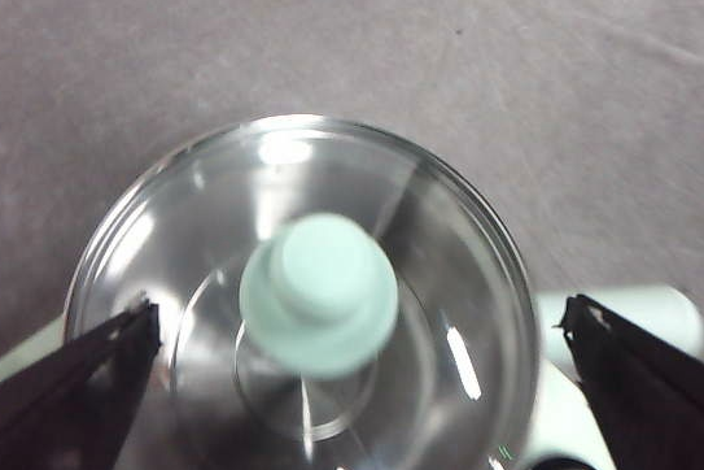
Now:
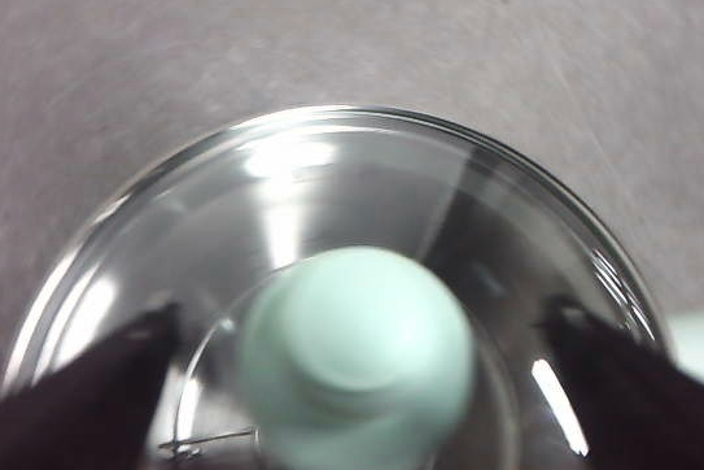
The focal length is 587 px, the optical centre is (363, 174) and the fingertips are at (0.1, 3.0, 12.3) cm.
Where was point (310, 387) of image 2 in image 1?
[290, 298]
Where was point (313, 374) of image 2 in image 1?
[292, 288]
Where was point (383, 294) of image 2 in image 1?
[342, 245]
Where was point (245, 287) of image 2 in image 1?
[235, 250]
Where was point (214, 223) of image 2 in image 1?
[219, 196]
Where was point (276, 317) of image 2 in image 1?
[269, 255]
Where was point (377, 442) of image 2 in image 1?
[333, 343]
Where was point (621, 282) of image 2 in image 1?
[510, 264]
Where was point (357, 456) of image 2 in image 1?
[318, 352]
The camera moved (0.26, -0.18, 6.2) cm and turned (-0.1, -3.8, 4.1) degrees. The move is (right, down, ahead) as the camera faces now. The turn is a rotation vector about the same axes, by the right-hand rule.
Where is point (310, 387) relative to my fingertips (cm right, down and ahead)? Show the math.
In image 1: (290, 298)
Lens distortion: small
Corrected for the turn = (290, 298) rotated by (0.1, 3.8, -4.1) degrees = (338, 300)
Shift in y = 300 - 387 = -87 px
Pixels from centre = 300 - 174 = 126 px
Depth = (focal length * move down - pixels from centre * move ahead) / shift = (587 * (-0.18) - 126 * 6.2) / (-87) = (-105.66 - 781.2) / (-87) = -886.86 / (-87) = 10.2 cm
Right of the camera = (x - centre x) * depth / focal length = (310 - 363) * 10.2 / 587 = -0.9 cm
Down from the camera = (y - centre y) * depth / focal length = (387 - 174) * 10.2 / 587 = 3.7 cm
From the fingertips = (right, down, depth) - fingertips = (-0.9, 3.7, 10.2) - (0.1, 3.0, 12.3) = (-1.0, 0.7, -2.1) cm
Between the fingers? yes
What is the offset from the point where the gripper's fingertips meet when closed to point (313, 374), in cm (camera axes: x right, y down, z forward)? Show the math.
In image 1: (292, 288)
Lens distortion: small
Corrected for the turn = (292, 288) rotated by (0.1, 3.8, -4.1) degrees = (339, 290)
Shift in y = 290 - 374 = -84 px
Pixels from centre = 290 - 174 = 116 px
Depth = (focal length * move down - pixels from centre * move ahead) / shift = (587 * (-0.18) - 116 * 6.2) / (-84) = (-105.66 - 719.2) / (-84) = -824.86 / (-84) = 9.8 cm
Right of the camera = (x - centre x) * depth / focal length = (313 - 363) * 9.8 / 587 = -0.8 cm
Down from the camera = (y - centre y) * depth / focal length = (374 - 174) * 9.8 / 587 = 3.3 cm
From the fingertips = (right, down, depth) - fingertips = (-0.8, 3.3, 9.8) - (0.1, 3.0, 12.3) = (-0.9, 0.3, -2.5) cm
Between the fingers? yes
